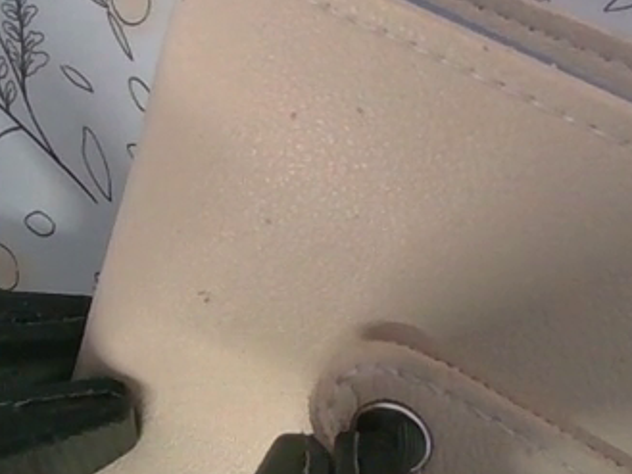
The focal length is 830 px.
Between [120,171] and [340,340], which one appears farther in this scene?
[120,171]

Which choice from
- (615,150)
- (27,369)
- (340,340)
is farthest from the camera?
(27,369)

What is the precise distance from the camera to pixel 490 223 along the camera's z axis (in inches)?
3.21

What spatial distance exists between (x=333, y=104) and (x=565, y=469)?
0.045 metres

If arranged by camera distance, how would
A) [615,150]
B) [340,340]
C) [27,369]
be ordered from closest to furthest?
[615,150] → [340,340] → [27,369]

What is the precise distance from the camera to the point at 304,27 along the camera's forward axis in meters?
0.082

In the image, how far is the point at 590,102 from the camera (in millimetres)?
74

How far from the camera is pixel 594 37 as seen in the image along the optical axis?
8.2cm

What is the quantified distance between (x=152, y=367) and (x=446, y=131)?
5.3 cm

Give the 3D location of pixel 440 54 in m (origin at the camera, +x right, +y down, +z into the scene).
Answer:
(0.012, -0.017, 0.077)

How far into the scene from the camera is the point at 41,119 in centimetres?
12.9

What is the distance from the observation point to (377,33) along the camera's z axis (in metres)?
0.079

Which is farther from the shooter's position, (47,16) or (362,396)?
(47,16)

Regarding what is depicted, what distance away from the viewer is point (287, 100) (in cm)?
8.5

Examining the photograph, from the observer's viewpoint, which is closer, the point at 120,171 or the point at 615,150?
the point at 615,150

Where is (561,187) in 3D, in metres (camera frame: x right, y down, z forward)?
(0.023, -0.005, 0.077)

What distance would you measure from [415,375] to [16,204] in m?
0.079

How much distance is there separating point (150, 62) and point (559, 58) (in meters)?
0.061

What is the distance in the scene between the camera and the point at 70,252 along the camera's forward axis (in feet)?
0.440

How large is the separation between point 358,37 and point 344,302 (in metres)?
0.030

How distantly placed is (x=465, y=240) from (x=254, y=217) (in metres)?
0.024

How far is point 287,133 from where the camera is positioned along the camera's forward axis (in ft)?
0.285

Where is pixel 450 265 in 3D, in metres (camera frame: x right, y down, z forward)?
(0.014, 0.003, 0.085)
